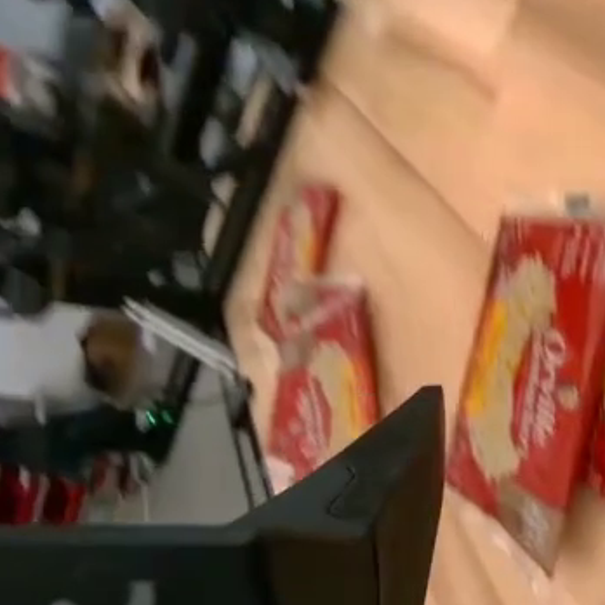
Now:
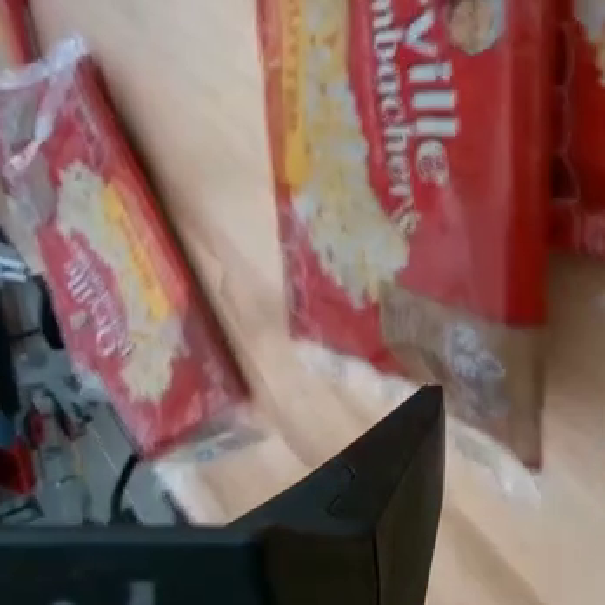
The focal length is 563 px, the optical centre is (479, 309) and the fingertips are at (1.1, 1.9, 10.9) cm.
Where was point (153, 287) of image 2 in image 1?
[355, 428]
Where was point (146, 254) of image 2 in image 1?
[359, 408]
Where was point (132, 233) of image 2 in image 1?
[355, 394]
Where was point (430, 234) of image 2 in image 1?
[536, 463]
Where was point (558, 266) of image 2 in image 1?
[584, 493]
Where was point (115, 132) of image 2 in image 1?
[365, 336]
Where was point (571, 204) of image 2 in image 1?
[590, 467]
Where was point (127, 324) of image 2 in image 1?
[329, 442]
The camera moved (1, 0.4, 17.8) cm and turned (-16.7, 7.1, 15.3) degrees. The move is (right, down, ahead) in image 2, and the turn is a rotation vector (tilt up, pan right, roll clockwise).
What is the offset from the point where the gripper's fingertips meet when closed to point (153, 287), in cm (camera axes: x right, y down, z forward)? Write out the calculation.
Match in image 1: (355, 428)
Lens distortion: small
With the camera's turn undone = (355, 428) rotated by (16.7, -7.1, -15.3) degrees = (299, 303)
Shift in x = 299 − 153 = 146 px
Pixels from centre = 299 − 479 = -180 px
Depth = (focal length × move right − pixels from centre × move ahead) ÷ shift = (563 × 1 − (-180) × 17.8) ÷ 146 = (563 − (-3204)) ÷ 146 = 3767 ÷ 146 = 25.8 cm
Right of the camera ≈ -15.1 cm
Down from the camera ≈ -1.0 cm
Offset = (right, down, depth) − fingertips = (-15.1, -1.0, 25.8) − (1.1, 1.9, 10.9) = (-16.2, -2.9, 14.9) cm
Between the fingers? no
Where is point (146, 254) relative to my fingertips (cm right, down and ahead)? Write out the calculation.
Match in image 1: (359, 408)
Lens distortion: small
With the camera's turn undone = (359, 408) rotated by (16.7, -7.1, -15.3) degrees = (296, 283)
Shift in x = 296 − 146 = 150 px
Pixels from centre = 296 − 479 = -183 px
Depth = (focal length × move right − pixels from centre × move ahead) ÷ shift = (563 × 1 − (-183) × 17.8) ÷ 150 = (563 − (-3257.4)) ÷ 150 = 3820.4 ÷ 150 = 25.5 cm
Right of the camera = (x − centre x) × depth ÷ focal length = (146 − 479) × 25.5 ÷ 563 = -15.1 cm
Down from the camera = (y − centre y) × depth ÷ focal length = (254 − 309) × 25.5 ÷ 563 = -2.5 cm
Offset = (right, down, depth) − fingertips = (-15.1, -2.5, 25.5) − (1.1, 1.9, 10.9) = (-16.2, -4.4, 14.6) cm
Between the fingers? no
